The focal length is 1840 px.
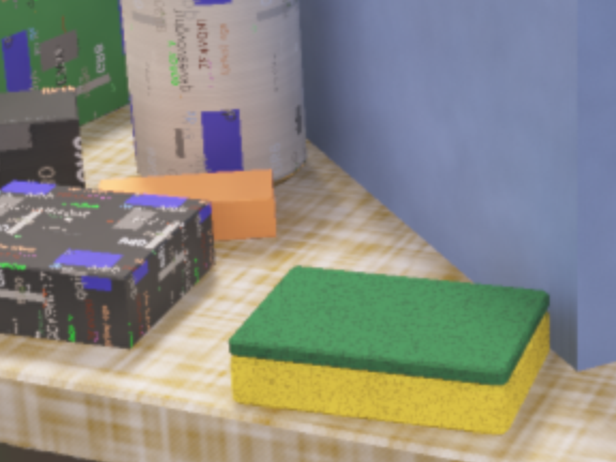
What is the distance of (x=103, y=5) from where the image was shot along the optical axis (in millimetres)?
873

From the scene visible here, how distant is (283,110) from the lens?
0.781 metres

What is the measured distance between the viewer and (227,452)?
622 mm

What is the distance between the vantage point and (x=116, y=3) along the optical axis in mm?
880

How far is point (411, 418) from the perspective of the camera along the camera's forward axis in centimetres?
59.7
